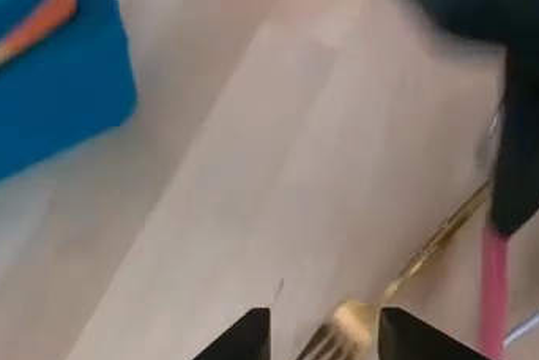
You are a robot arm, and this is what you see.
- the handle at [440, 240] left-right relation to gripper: right
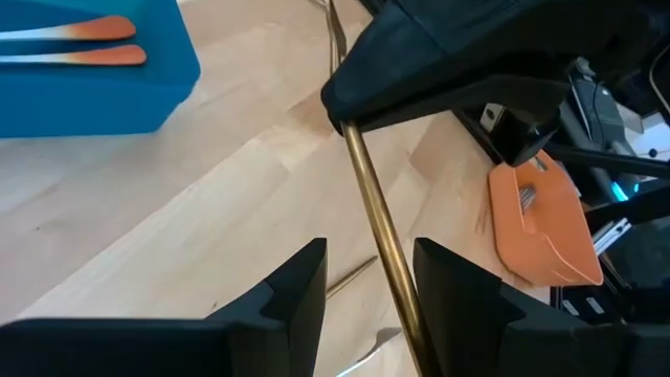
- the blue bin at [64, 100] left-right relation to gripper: left
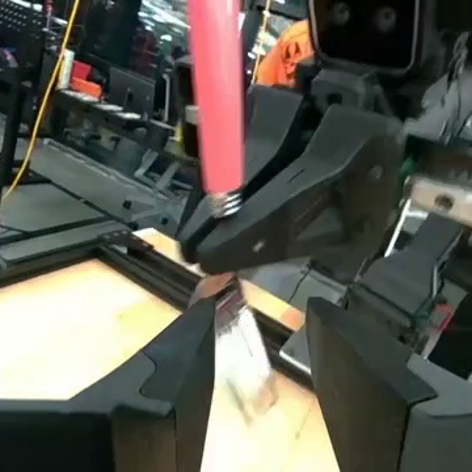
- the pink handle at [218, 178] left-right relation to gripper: left
